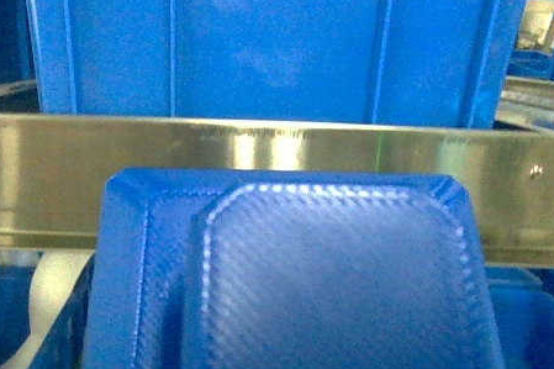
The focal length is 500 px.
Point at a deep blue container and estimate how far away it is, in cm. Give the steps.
Position in the image: (317, 30)
Endpoints: (32, 32), (516, 32)
Span in pixels = 516 - 32 = 484 px
Physical span ~ 31.2 cm
Distance = focal length * physical span / span in pixels = 500 * 31.2 / 484 = 32.2 cm
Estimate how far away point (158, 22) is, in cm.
31.2
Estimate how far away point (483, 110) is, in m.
0.339
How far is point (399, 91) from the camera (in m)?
0.338
